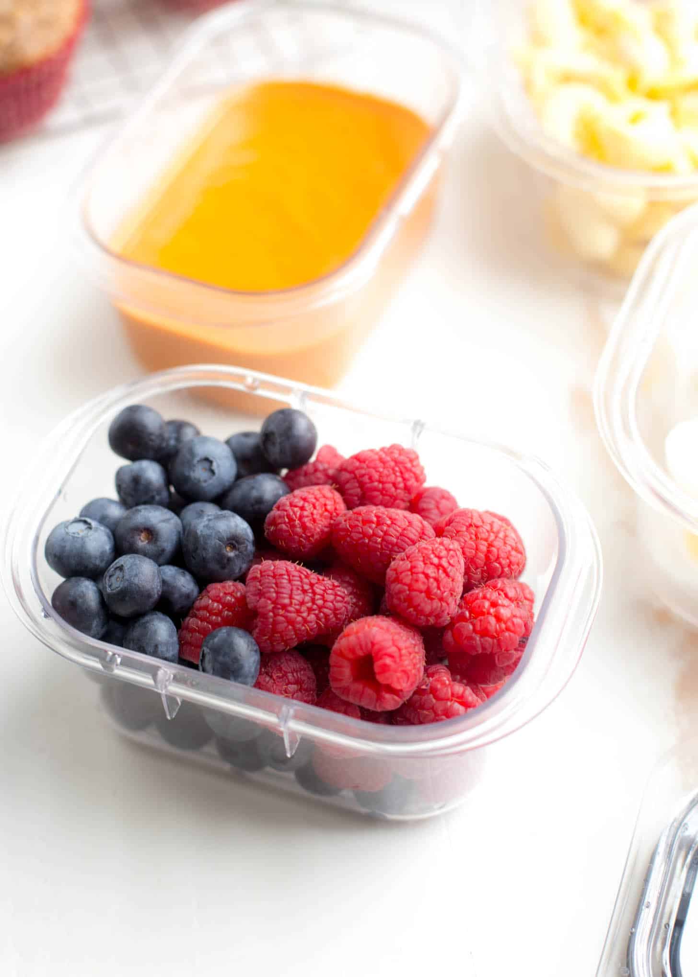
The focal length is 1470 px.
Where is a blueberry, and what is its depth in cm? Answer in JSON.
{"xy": [218, 547], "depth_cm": 32.0}
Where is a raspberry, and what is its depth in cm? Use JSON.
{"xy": [292, 605], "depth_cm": 30.7}
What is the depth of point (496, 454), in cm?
34.7
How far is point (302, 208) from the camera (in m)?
0.423
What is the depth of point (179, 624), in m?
0.322
